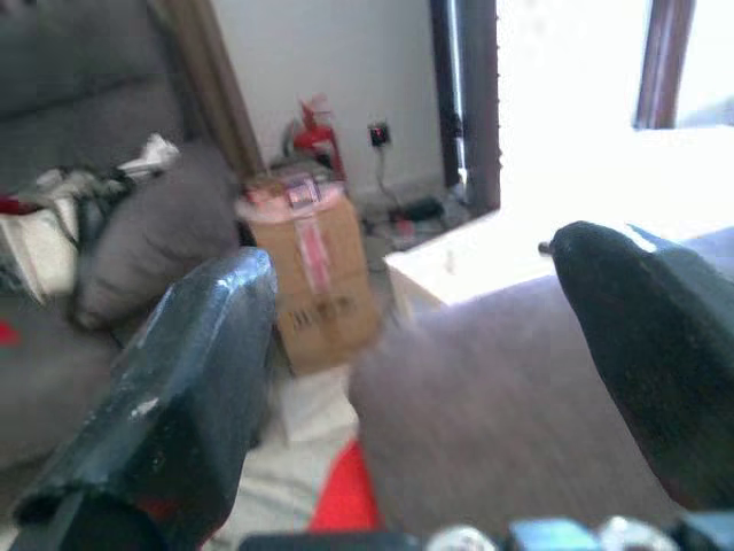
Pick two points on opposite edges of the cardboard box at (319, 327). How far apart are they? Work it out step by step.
Actual span ≈ 23.7 cm
Endpoints: (282, 338), (376, 311)
Apparent span = √((376 - 282)² + (338 - 311)²) = 98 px
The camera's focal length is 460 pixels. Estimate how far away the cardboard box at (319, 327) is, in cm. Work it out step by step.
Distance = focal length · actual span / apparent span = 460 · 23.7 / 98 = 111.2 cm
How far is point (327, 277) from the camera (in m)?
1.060
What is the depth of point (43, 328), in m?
0.801
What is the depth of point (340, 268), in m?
1.060
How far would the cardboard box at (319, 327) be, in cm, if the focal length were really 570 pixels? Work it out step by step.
Distance = focal length · actual span / apparent span = 570 · 23.7 / 98 = 137.8 cm
